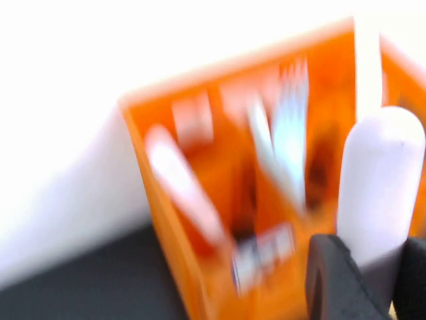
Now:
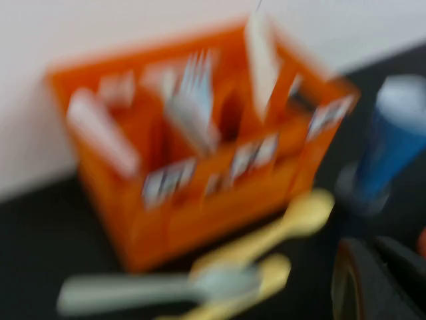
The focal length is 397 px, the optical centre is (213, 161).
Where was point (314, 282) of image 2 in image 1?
out of view
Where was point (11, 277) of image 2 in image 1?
out of view
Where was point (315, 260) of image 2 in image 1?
out of view
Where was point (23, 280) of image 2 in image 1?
out of view
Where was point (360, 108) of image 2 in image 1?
out of view
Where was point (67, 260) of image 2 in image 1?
out of view
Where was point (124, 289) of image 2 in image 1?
out of view
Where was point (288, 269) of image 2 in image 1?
out of view
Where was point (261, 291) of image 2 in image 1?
out of view
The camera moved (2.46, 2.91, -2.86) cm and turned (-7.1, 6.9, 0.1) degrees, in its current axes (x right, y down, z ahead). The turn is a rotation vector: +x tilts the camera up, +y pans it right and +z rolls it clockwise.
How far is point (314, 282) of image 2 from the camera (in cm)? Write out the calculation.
Match in image 1: out of view, so can't triangulate
Depth by eye ~ 33.2 cm
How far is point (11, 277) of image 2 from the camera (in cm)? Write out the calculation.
Match in image 1: out of view, so can't triangulate
Depth by eye ~ 32.9 cm
